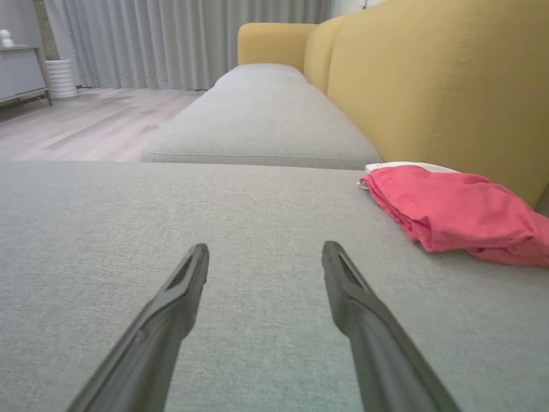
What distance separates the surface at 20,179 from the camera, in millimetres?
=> Close to 346mm.
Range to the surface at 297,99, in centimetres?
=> The surface at 297,99 sits about 100.1cm away.
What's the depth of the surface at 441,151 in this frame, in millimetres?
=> Looks like 567mm.
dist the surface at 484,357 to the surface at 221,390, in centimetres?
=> Straight line: 16.7cm.
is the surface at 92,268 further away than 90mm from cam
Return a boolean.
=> True
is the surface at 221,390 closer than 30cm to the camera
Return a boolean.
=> True
